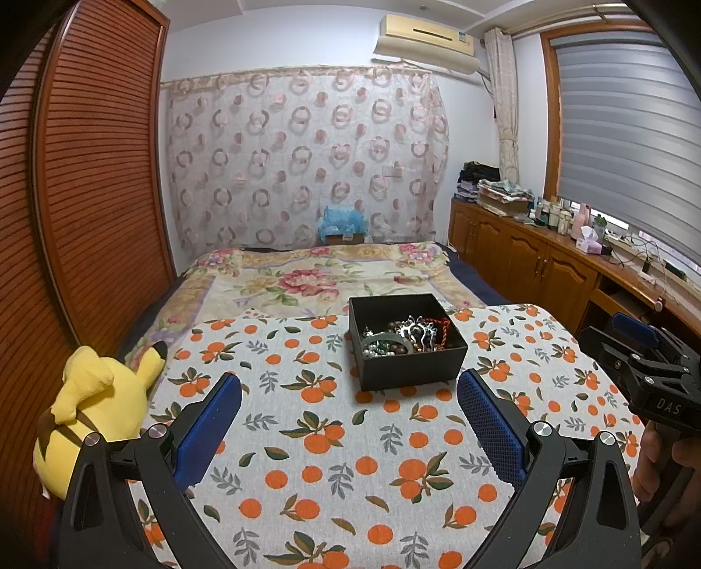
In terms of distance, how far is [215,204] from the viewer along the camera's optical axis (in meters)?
1.88

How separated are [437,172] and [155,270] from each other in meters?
2.15

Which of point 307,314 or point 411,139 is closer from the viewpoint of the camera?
point 307,314

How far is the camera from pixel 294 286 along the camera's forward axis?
1.16 metres

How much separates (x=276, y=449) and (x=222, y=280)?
1.07 metres

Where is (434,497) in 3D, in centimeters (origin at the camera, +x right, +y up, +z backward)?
(7.8, -18.4, -18.9)

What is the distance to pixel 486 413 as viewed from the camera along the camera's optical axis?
7.8cm

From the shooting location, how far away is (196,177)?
5.705 ft

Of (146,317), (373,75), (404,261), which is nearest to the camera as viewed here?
(146,317)

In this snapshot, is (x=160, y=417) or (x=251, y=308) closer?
(x=160, y=417)

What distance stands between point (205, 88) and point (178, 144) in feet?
1.66

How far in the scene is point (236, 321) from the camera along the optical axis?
41.8 cm

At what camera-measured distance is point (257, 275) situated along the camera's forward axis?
1259mm

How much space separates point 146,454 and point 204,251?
7.723ft

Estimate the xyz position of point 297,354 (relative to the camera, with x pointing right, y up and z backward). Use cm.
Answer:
(-7.3, -7.9, -36.3)

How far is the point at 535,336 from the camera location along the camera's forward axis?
1.275 feet

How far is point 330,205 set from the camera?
2091mm
